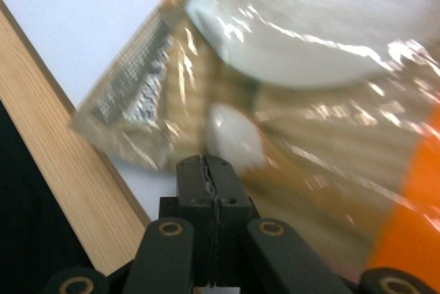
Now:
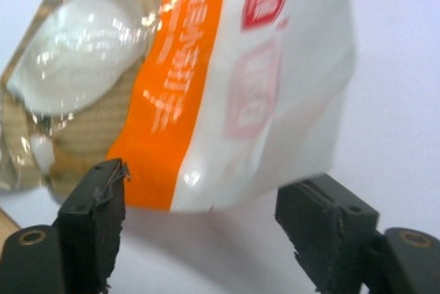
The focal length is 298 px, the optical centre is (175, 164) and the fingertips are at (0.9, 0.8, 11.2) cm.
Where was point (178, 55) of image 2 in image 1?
out of view
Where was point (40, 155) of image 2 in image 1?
[229, 141]
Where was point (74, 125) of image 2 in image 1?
[305, 111]
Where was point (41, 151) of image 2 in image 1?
[234, 136]
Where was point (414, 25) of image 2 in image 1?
out of view
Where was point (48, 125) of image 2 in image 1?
[254, 96]
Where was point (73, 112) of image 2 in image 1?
[306, 89]
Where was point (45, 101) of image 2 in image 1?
[261, 57]
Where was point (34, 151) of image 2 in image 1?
[217, 129]
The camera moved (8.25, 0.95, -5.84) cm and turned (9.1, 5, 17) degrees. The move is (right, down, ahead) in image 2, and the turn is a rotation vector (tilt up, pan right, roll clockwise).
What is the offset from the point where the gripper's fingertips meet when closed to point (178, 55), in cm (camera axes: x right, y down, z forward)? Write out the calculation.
In image 1: out of view, so can't triangulate
Depth by eye ≈ 15.2 cm
Right of the camera = (x − centre x) × depth ÷ focal length = (178 − 175) × 15.2 ÷ 298 = 0.2 cm
Down from the camera = (y − centre y) × depth ÷ focal length = (55 − 164) × 15.2 ÷ 298 = -5.6 cm
From the fingertips = (right, down, depth) − fingertips = (0.2, -5.6, 15.2) − (0.9, 0.8, 11.2) = (-0.7, -6.4, 4.0) cm
Between the fingers? no
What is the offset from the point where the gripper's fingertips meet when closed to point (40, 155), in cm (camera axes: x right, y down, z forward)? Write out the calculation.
In image 1: (229, 141)
Lens distortion: small
Corrected for the turn = (229, 141) rotated by (-9.1, -5, -17) degrees = (201, 177)
Parallax in x = 201 − 40 = 161 px
Pixels from centre = 201 − 175 = 26 px
Depth = (focal length × move right − pixels from centre × move ahead) ÷ parallax = (298 × 8.25 − 26 × (-5.84)) ÷ 161 = (2458.5 − (-151.84)) ÷ 161 = 2610.34 ÷ 161 = 16.2 cm
Right of the camera = (x − centre x) × depth ÷ focal length = (40 − 175) × 16.2 ÷ 298 = -7.3 cm
Down from the camera = (y − centre y) × depth ÷ focal length = (155 − 164) × 16.2 ÷ 298 = -0.5 cm
From the fingertips = (right, down, depth) − fingertips = (-7.3, -0.5, 16.2) − (0.9, 0.8, 11.2) = (-8.2, -1.3, 5.0) cm
Between the fingers? no
